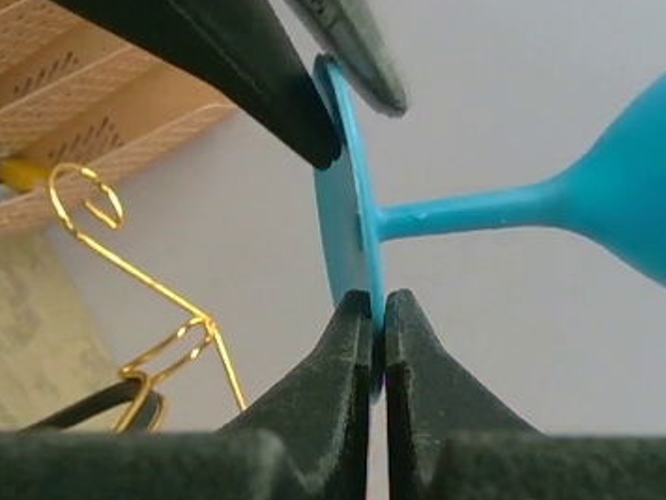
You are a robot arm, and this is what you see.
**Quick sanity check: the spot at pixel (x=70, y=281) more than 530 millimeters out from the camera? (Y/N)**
Y

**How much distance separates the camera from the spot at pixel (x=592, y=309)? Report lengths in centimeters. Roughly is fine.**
73

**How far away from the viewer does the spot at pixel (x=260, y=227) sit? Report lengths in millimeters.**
795

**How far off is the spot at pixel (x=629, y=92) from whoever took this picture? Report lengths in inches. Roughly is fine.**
27

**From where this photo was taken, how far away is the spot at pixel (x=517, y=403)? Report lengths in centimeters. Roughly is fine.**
77

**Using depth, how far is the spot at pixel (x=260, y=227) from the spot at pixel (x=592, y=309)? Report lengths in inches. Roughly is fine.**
14

